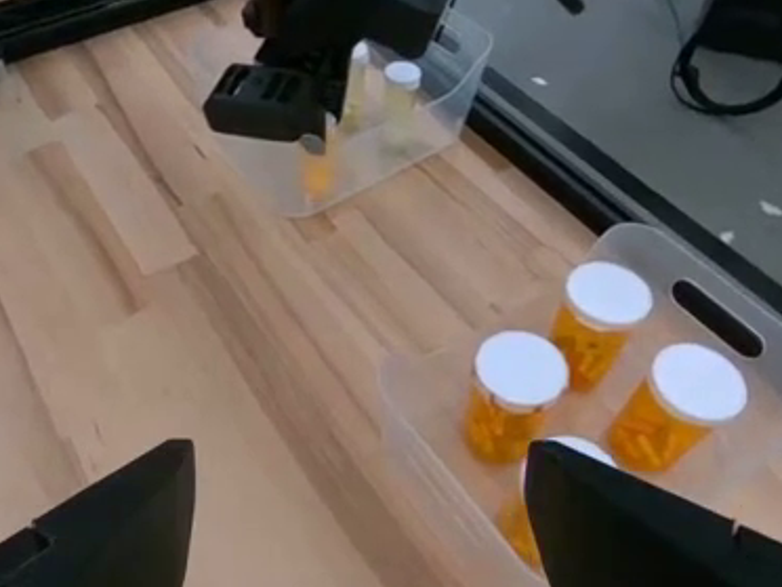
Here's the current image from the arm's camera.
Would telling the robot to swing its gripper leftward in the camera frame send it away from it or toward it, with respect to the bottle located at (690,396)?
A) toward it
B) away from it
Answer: B
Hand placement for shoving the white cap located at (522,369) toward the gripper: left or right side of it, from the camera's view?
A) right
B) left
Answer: A
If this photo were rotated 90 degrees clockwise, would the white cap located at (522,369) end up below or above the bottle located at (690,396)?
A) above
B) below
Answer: A
